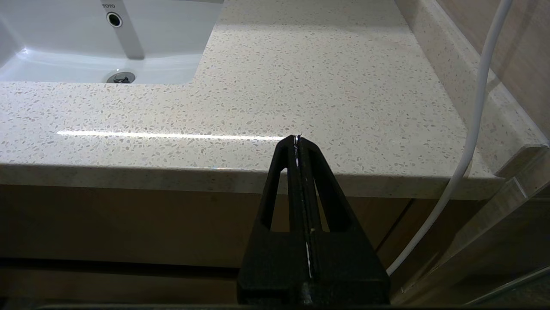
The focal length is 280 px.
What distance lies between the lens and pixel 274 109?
264 mm

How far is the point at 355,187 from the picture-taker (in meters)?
0.224

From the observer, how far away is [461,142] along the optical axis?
22.5 centimetres

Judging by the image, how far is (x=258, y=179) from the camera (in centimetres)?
20.9

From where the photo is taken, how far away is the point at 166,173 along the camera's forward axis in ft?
0.693

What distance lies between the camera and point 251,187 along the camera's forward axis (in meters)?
0.215
